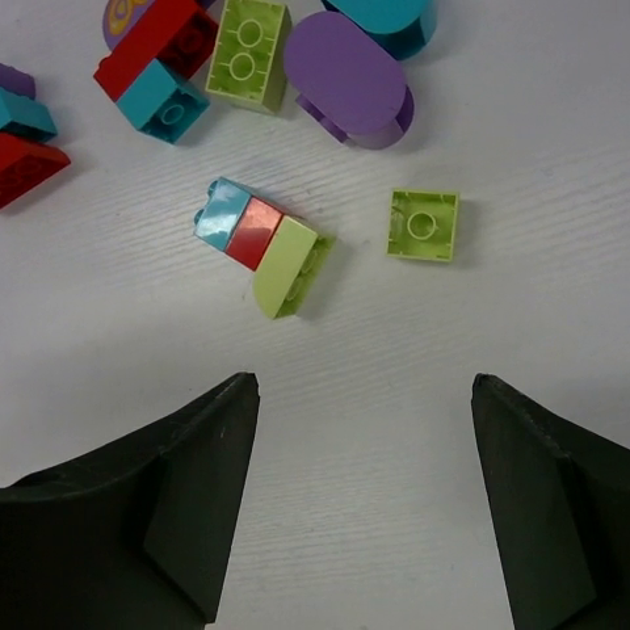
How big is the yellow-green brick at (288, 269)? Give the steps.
Physical span ≈ 4.5 cm
Opposite edges: (266, 314), (309, 228)
Span in pixels = √((309 - 266)² + (314 - 228)²) = 96 px
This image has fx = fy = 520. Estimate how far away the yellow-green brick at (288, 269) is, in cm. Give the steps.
Depth = focal length × physical span / span in pixels = 520 × 4.5 / 96 = 24.4 cm
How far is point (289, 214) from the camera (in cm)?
25.4
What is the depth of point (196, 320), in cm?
28.9
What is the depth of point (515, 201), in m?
0.25
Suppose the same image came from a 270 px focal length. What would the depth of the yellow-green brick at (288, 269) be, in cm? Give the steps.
Depth = focal length × physical span / span in pixels = 270 × 4.5 / 96 = 12.7 cm
